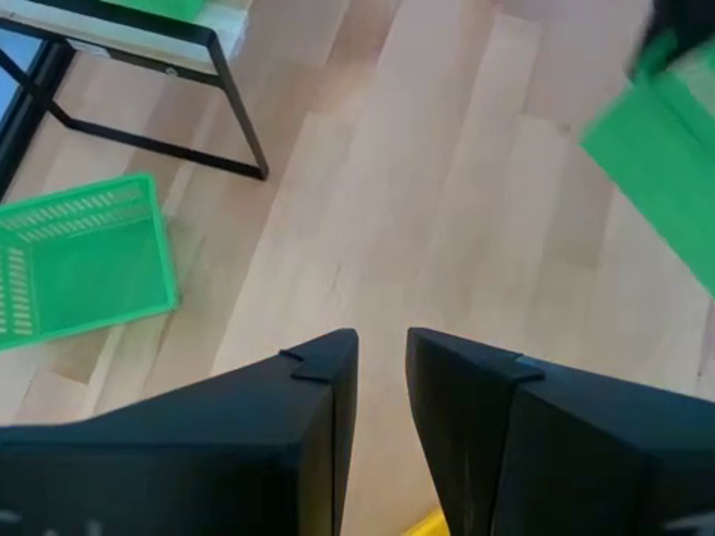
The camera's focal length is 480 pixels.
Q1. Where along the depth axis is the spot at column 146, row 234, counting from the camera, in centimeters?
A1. 42.1cm

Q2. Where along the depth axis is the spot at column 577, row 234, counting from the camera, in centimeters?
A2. 43.0cm

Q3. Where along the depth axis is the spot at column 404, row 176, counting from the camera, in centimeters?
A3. 44.1cm

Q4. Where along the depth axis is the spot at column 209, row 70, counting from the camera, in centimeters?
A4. 28.6cm

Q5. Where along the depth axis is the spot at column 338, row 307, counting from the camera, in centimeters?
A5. 41.0cm

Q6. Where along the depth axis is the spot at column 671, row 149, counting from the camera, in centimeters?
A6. 25.5cm

